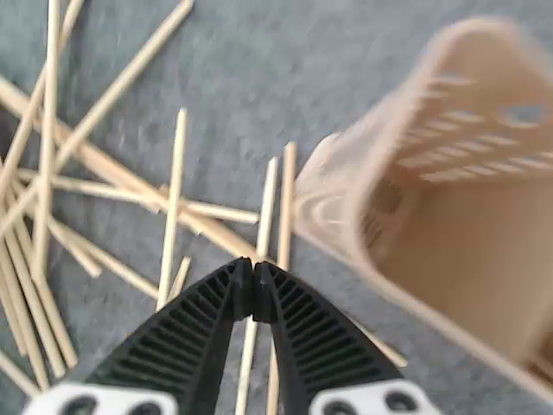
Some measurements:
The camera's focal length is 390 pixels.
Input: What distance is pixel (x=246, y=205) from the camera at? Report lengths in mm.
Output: approximately 248 mm
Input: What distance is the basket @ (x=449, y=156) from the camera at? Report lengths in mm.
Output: approximately 184 mm
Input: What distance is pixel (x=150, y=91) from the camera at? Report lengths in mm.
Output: approximately 244 mm
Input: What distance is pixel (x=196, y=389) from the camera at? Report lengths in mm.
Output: approximately 80 mm
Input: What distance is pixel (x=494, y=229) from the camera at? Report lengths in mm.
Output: approximately 165 mm
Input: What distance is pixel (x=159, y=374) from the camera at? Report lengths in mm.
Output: approximately 82 mm
